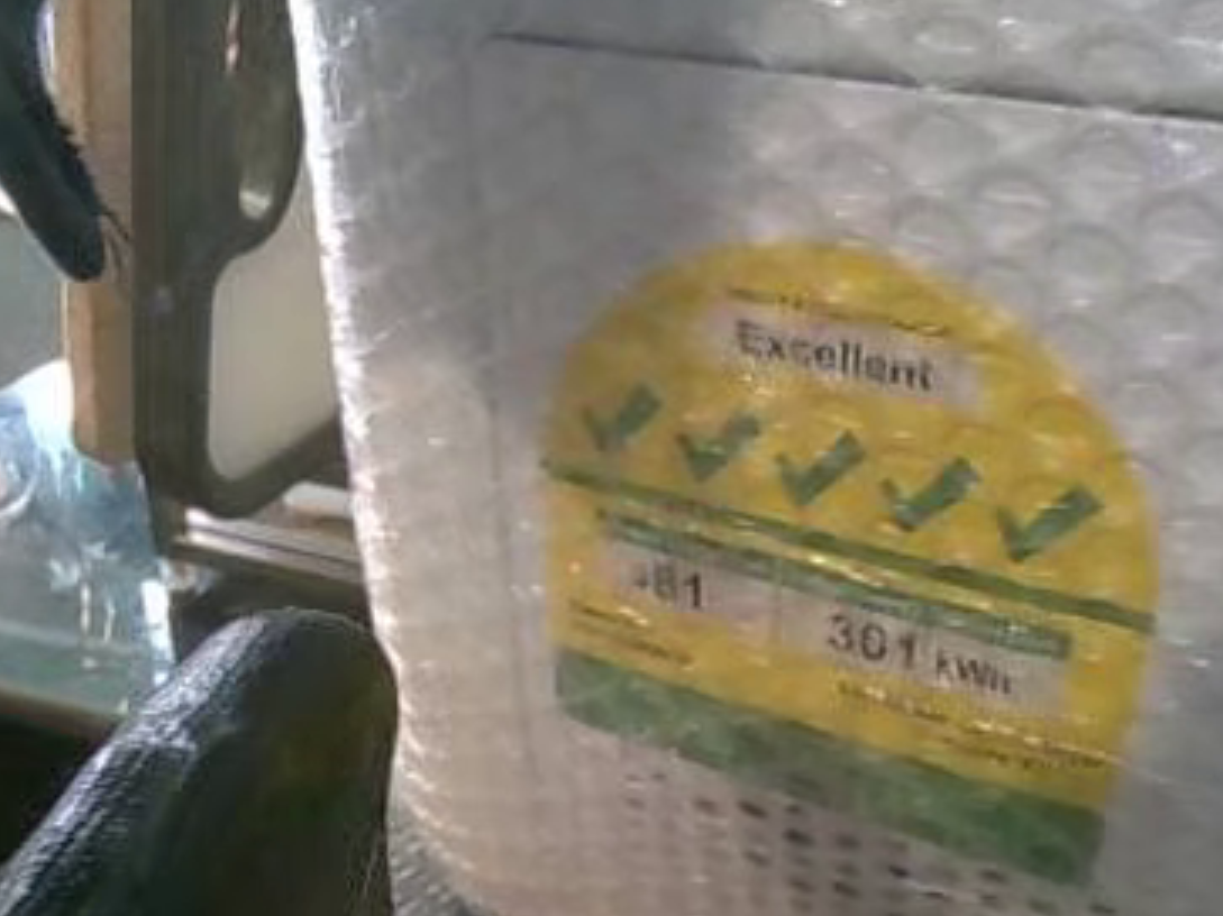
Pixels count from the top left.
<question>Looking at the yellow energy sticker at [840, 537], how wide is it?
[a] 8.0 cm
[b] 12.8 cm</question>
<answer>[a] 8.0 cm</answer>
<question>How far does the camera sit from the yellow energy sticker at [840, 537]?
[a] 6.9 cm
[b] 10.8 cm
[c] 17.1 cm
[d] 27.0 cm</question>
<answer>[c] 17.1 cm</answer>
